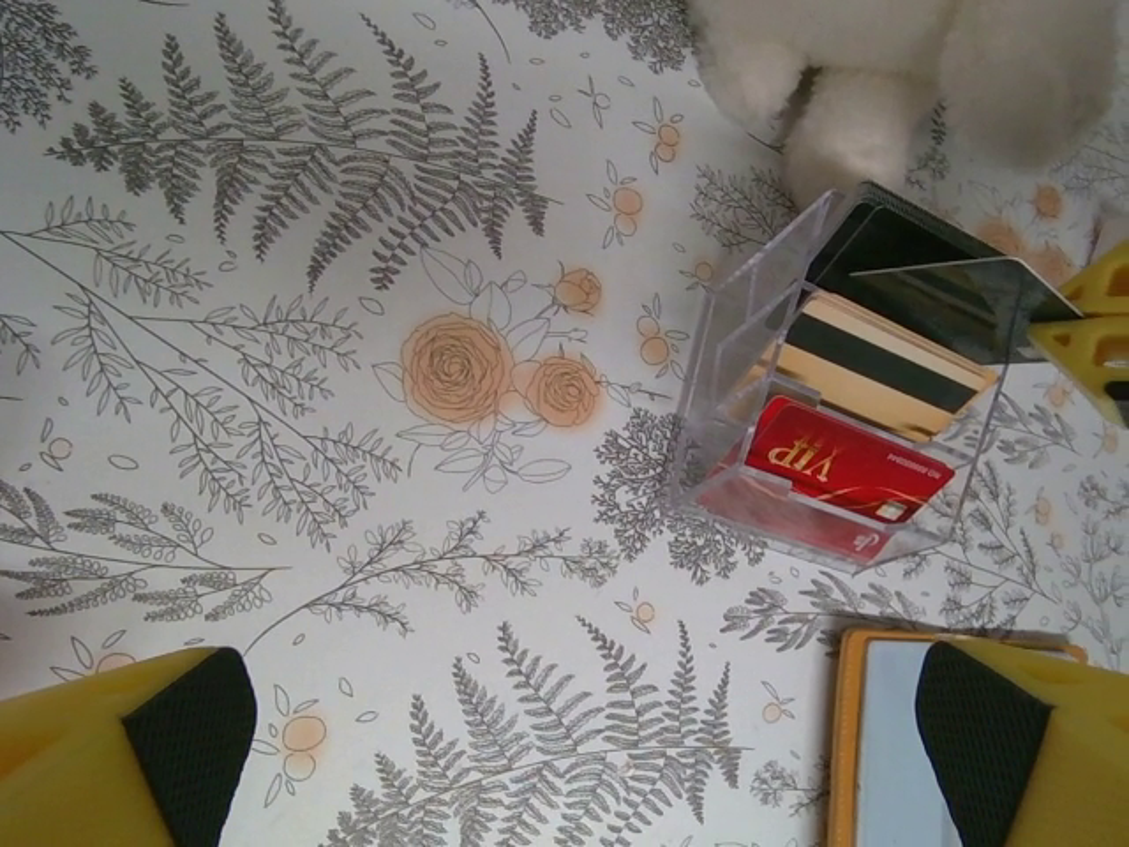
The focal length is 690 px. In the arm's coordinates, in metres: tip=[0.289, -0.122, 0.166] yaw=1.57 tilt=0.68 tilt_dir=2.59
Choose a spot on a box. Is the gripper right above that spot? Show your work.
Box: at (829, 415)
Where the gripper would land: (407, 577)
Offset right in the picture ~ 0.140 m
Offset up in the picture ~ 0.053 m
Picture right, in the arm's axes = (cos(yaw), sin(yaw)) = (cos(1.57), sin(1.57)) = (0.001, 1.000)
Picture up, in the arm's axes = (-sin(yaw), cos(yaw)) = (-1.000, 0.001)
Move = offset right * picture right + offset up * picture up = 0.140 * (0.001, 1.000) + 0.053 * (-1.000, 0.001) = (-0.053, 0.140) m
New position = tip + move = (0.289, -0.122) + (-0.053, 0.140) = (0.236, 0.018) m
Distance to move = sqrt((-0.053)**2 + 0.140**2) = 0.150 m
Lined up (within 0.02 m)? 0.150 >= 0.02, so no
